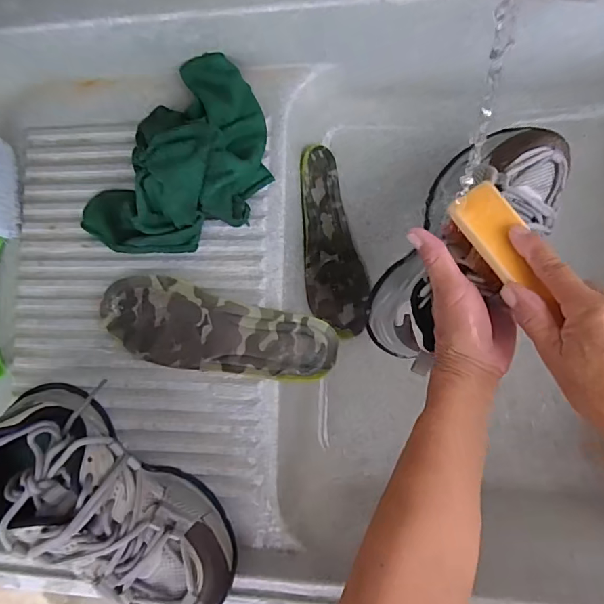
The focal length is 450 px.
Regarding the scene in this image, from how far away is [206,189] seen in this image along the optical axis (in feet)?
1.26

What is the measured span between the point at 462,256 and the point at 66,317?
0.38 metres

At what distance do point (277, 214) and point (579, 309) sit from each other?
0.26 m

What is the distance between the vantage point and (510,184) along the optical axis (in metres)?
0.39

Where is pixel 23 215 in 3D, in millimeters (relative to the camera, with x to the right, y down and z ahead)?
(-282, -87, 454)

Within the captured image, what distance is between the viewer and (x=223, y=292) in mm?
414

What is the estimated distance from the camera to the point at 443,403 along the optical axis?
0.33m

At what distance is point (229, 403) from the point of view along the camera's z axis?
1.350 feet

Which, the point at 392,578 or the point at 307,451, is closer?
the point at 392,578

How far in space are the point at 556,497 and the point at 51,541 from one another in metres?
0.47

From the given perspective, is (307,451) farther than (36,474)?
Yes

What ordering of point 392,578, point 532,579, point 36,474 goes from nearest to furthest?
point 392,578, point 36,474, point 532,579

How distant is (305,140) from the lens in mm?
506

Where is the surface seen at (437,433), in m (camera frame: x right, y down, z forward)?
(0.098, 0.095, 0.324)

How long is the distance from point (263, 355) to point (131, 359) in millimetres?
129

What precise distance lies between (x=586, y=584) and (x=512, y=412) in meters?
0.19

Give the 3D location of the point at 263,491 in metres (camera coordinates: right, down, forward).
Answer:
(-0.035, 0.173, 0.407)

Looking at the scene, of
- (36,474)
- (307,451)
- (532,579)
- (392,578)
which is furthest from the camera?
(307,451)

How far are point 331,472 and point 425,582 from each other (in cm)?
25.2

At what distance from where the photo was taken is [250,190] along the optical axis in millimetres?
416

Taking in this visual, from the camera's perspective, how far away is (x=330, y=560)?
401 millimetres

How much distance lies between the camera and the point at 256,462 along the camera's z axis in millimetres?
409

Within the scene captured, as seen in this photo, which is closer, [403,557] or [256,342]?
[403,557]
